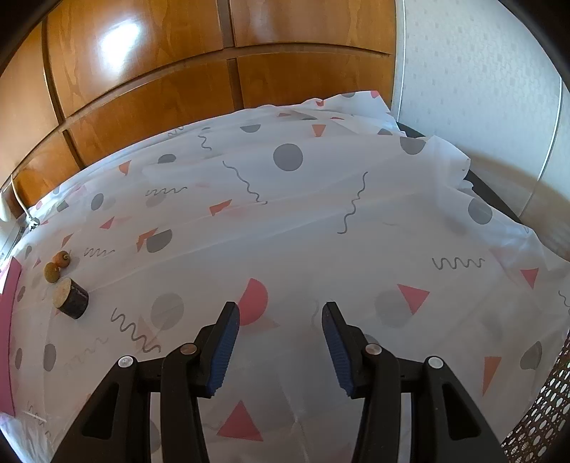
Verify: pixel (207, 274) has smaller depth from the camera than the bench @ (321, 221).
Yes
Verify: pixel (263, 335) has smaller depth from the camera than pixel (191, 222).
Yes
Verify: pixel (269, 336) has smaller depth from the camera than pixel (306, 394).
No
What's the depth to pixel (317, 363)?
11.5 cm
